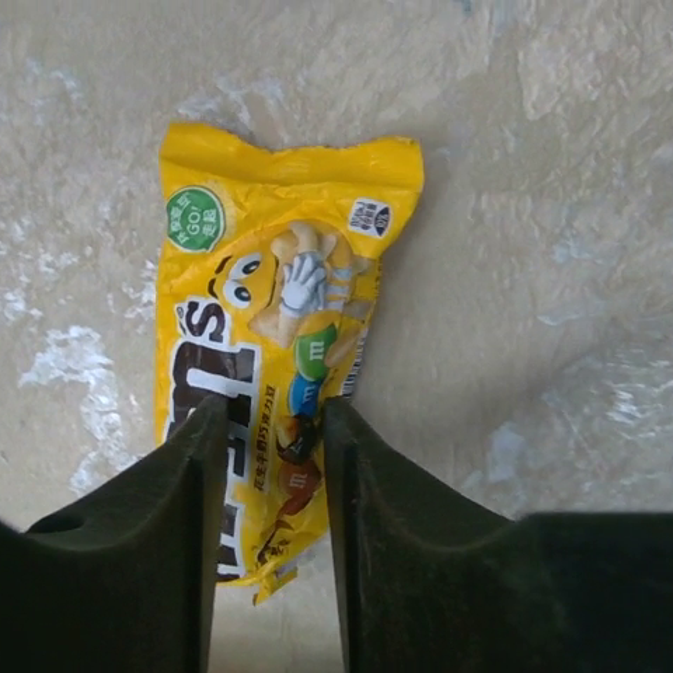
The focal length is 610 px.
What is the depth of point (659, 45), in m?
0.128
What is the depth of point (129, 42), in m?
0.157
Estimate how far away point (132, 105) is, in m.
0.160
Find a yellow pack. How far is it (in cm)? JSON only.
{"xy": [289, 218], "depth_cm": 13.3}
